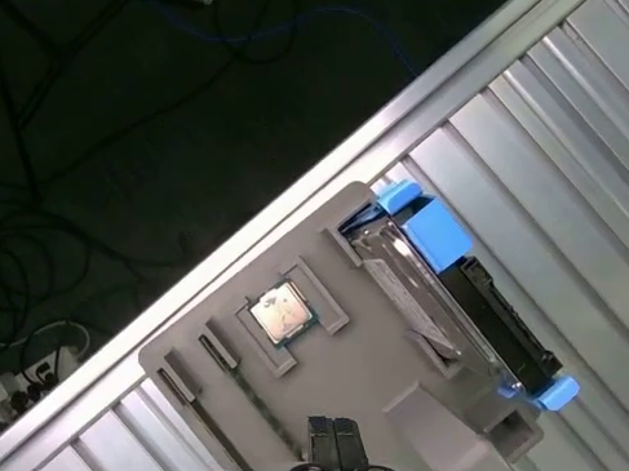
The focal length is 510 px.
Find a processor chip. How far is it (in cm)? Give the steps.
Location: (280, 311)
Edge pixels: (267, 292), (298, 334)
Size in the image = √((298 − 267)² + (334 − 292)²) = 52 px
True size ≈ 3.6 cm
Distance from the camera = focal length × true size / size in the image = 510 × 3.6 / 52 = 35.3 cm
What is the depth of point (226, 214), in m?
1.209
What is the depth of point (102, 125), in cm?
121.5
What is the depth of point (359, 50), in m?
1.230
